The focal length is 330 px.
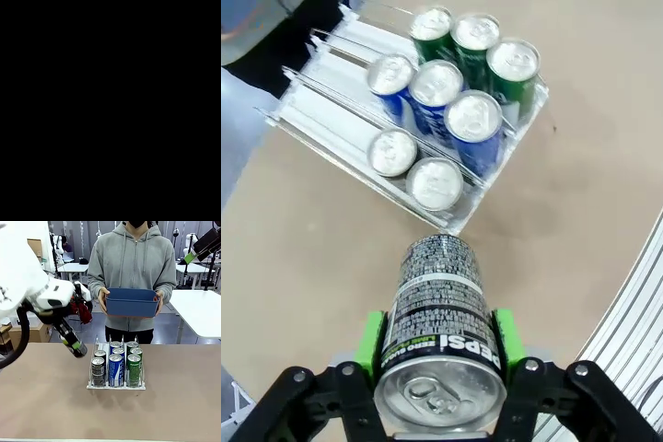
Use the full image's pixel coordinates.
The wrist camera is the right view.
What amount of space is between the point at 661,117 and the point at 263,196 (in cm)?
63.1

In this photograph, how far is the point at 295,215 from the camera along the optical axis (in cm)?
47.3

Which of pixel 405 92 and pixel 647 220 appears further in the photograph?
pixel 647 220

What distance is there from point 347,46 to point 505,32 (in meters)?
0.258

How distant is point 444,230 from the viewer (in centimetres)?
43.0

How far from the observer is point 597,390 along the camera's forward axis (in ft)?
0.283

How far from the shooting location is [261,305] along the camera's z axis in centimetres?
46.8

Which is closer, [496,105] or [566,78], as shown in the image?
[496,105]

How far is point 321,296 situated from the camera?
1.481 ft

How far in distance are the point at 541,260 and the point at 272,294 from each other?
1.314ft

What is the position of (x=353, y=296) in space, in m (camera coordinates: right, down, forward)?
(-0.124, 0.106, 0.444)

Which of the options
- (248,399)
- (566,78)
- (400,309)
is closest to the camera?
(400,309)

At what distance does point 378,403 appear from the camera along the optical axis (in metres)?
0.107

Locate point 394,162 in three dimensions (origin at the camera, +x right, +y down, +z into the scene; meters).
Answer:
(-0.047, -0.058, 0.323)

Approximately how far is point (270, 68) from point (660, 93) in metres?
0.745

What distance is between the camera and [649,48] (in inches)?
16.15

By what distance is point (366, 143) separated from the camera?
0.459m
